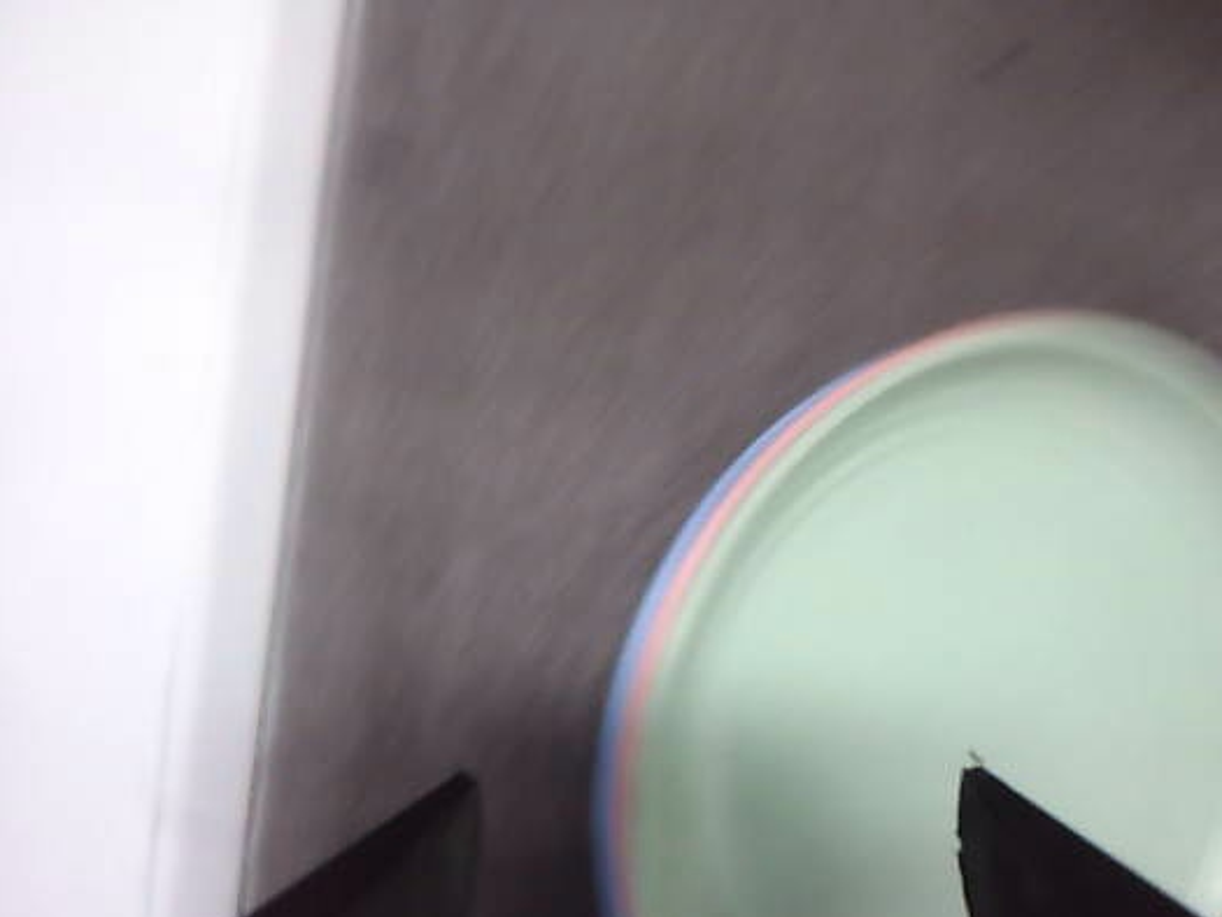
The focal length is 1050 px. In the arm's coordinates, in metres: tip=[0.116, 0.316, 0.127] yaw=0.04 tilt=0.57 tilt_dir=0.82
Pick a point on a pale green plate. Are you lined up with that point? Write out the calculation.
Pale green plate: at (1043, 552)
Going straight down, the gripper lands at: (498, 697)
Offset right in the picture: about 0.145 m
Offset up in the picture: about 0.034 m
Picture right, in the arm's axes = (cos(yaw), sin(yaw)) = (cos(0.04), sin(0.04)) = (0.999, 0.040)
Picture up, in the arm's axes = (-sin(yaw), cos(yaw)) = (-0.040, 0.999)
Move = offset right * picture right + offset up * picture up = 0.145 * (0.999, 0.040) + 0.034 * (-0.040, 0.999) = (0.143, 0.040) m
Target = tip + move = (0.116, 0.316) + (0.143, 0.040) = (0.259, 0.356) m
Length of the move = sqrt(0.143^2 + 0.040^2) = 0.148 m
Lined up (within 0.02 m)? 0.148 >= 0.02, so no
